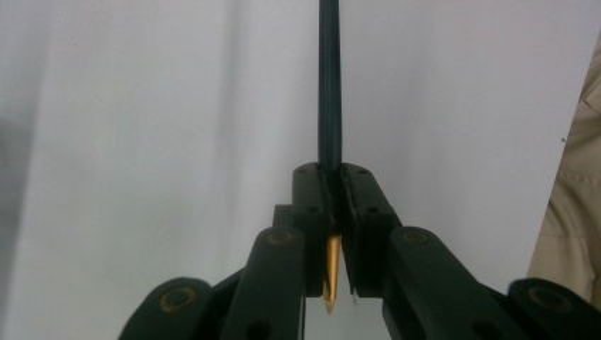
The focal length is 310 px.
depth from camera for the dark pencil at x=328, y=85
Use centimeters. 8.6
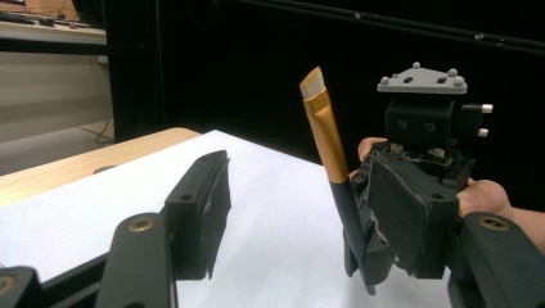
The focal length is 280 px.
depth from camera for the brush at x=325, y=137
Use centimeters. 9.0
